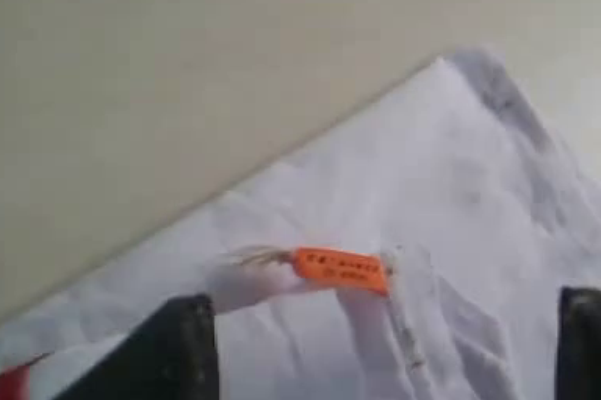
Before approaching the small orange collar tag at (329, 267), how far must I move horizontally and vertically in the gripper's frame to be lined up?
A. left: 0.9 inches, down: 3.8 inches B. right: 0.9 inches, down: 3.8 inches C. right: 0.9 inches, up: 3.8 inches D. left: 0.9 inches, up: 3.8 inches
A
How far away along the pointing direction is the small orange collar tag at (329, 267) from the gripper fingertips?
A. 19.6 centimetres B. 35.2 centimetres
A
